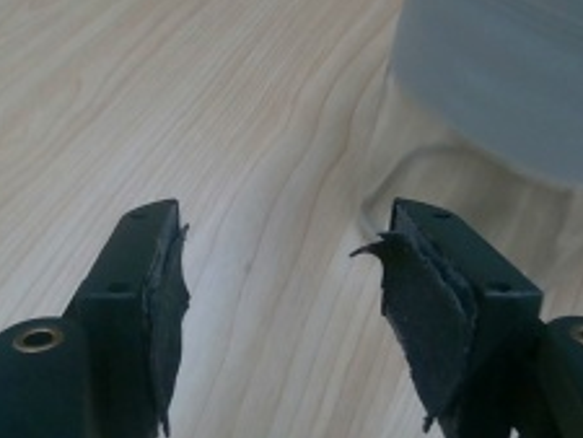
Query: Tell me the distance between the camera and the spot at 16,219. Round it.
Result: 8 inches
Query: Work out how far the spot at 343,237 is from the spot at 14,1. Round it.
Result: 9 inches
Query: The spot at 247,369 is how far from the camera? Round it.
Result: 7 inches
